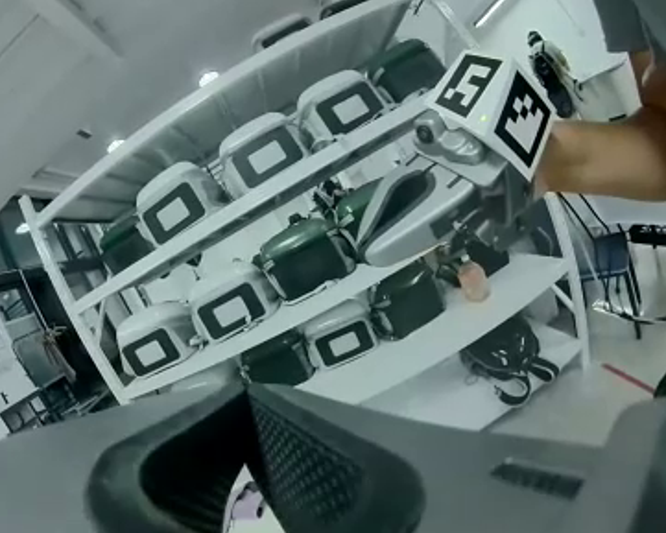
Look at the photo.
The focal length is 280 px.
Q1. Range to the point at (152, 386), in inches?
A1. about 35.4 inches

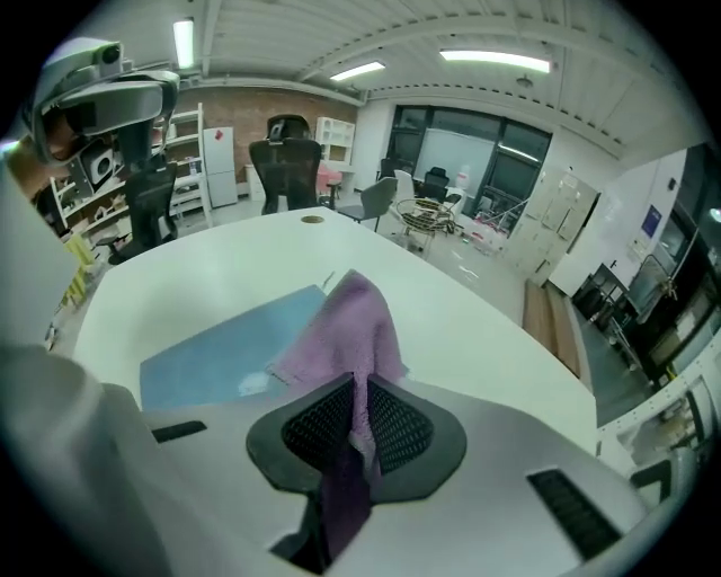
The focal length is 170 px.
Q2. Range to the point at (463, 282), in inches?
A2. about 71.5 inches

